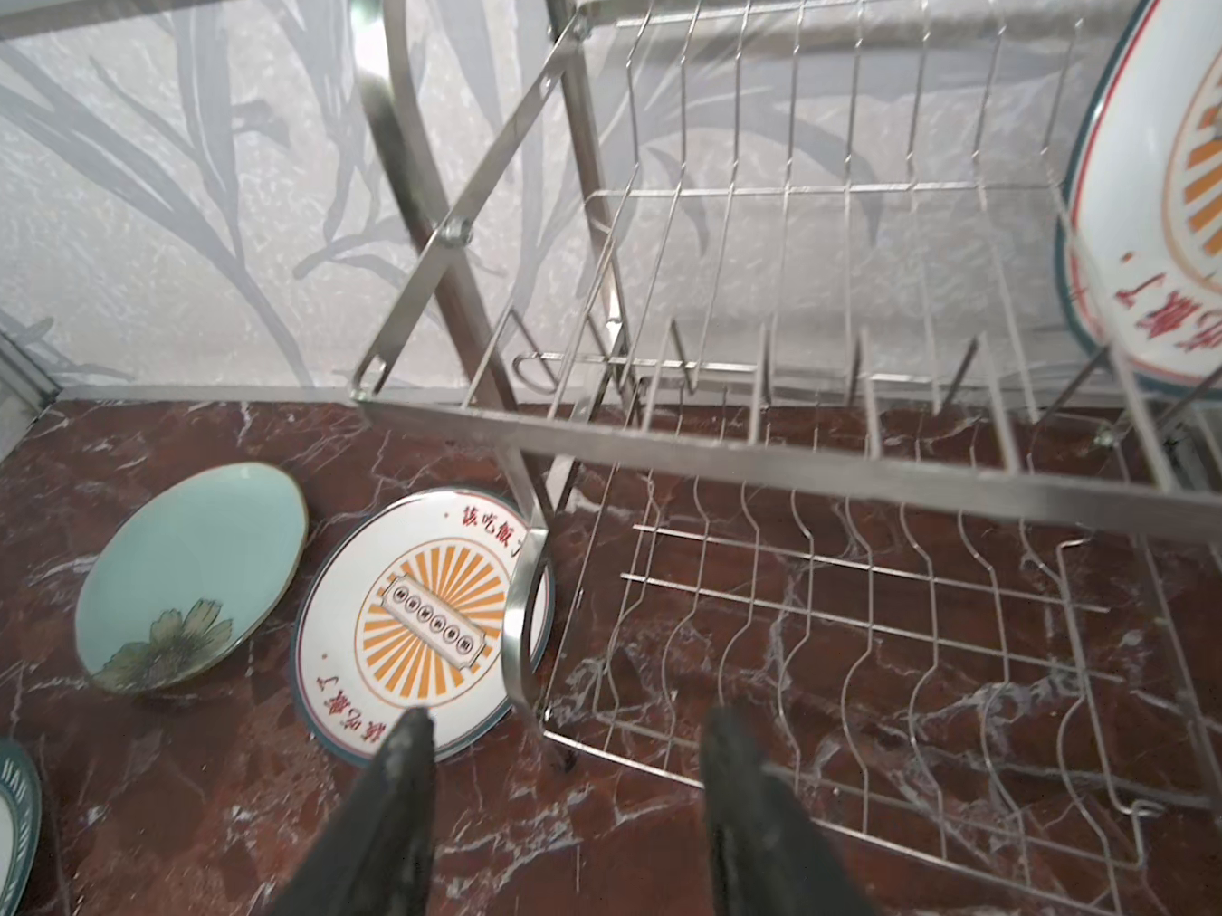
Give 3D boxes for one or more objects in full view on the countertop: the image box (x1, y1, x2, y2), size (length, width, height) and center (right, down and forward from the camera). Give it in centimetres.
1. light green plate: [75, 463, 308, 693], [19.3, 16.6, 2.1], [-35.8, 8.7, 51.9] cm

